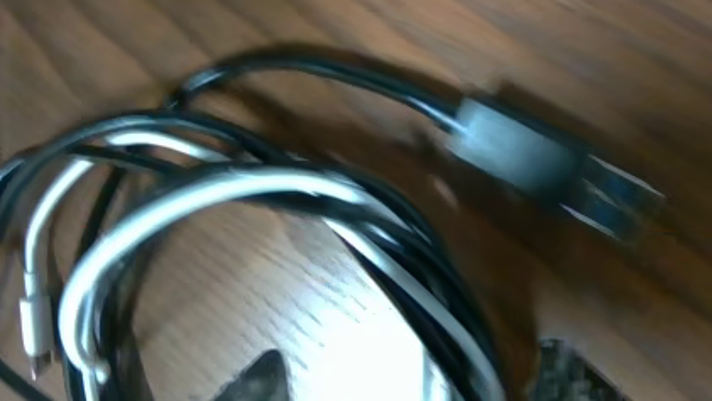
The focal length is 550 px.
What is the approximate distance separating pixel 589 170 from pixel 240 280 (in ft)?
0.300

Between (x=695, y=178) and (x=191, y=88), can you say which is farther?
(x=191, y=88)

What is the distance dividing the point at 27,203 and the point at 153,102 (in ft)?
0.194

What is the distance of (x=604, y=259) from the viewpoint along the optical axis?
109 millimetres

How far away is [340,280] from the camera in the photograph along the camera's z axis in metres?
0.135

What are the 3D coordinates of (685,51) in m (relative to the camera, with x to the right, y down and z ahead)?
(0.063, -0.029, 0.100)

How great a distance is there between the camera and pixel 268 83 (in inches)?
5.50

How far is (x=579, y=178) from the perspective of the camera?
4.16 inches

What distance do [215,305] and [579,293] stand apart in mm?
94

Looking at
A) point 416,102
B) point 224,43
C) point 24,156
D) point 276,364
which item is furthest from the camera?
point 24,156

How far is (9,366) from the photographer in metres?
0.189

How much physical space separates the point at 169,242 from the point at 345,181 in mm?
74

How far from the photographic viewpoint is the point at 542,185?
0.109 m

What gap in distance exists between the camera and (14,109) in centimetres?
17.9

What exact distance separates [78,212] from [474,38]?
0.127 meters

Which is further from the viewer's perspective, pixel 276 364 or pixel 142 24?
pixel 142 24

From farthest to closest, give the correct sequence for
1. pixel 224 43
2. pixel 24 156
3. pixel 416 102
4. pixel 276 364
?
pixel 24 156 > pixel 224 43 > pixel 416 102 > pixel 276 364

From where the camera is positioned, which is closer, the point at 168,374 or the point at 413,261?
the point at 413,261

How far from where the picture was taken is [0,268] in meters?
0.187

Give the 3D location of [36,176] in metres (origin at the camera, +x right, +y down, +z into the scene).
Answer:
(-0.096, -0.007, 0.174)

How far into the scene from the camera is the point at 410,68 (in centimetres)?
12.4

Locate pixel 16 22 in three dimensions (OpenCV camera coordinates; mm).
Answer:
(-103, -54, 176)
